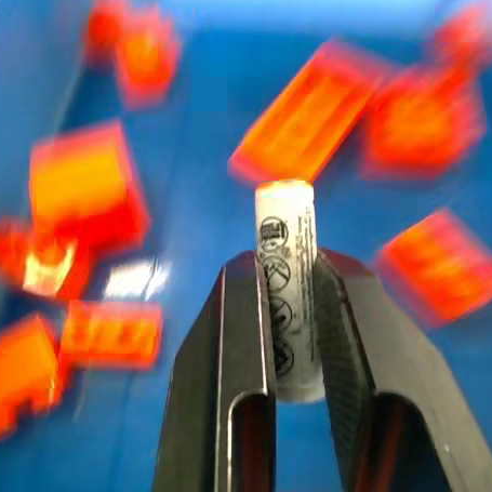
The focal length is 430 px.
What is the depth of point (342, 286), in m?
0.076
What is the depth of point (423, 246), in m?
0.162
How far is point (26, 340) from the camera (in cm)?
14.8
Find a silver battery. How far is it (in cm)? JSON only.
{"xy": [286, 255], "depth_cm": 9.5}
